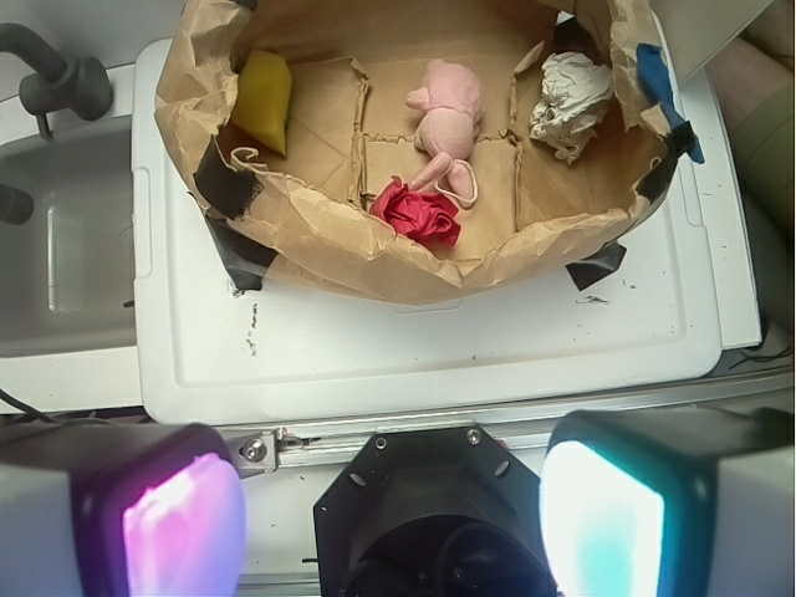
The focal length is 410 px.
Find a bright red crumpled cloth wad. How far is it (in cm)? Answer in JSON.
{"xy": [422, 212], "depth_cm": 23.7}
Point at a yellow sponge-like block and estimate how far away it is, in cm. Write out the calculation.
Position in the image: (264, 85)
Edges: (258, 141), (266, 52)
Size in pixels = √((266 − 258)² + (141 − 52)²) = 89 px
Real size ≈ 5.9 cm
Depth = focal length × real size / size in pixels = 410 × 5.9 / 89 = 27.2 cm
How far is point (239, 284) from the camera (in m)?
0.272
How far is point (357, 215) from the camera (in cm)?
16.2
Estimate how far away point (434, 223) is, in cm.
23.9
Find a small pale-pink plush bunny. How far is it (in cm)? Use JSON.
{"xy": [447, 118], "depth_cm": 24.9}
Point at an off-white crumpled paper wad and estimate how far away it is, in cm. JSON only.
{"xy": [571, 98], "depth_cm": 23.8}
